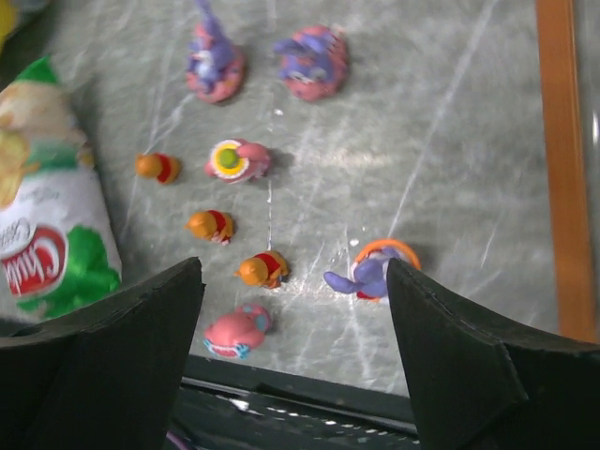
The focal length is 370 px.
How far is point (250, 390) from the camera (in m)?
0.384
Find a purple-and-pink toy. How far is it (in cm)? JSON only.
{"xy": [217, 63], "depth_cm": 32.9}
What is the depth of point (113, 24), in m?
0.420
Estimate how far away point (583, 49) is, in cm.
26.2
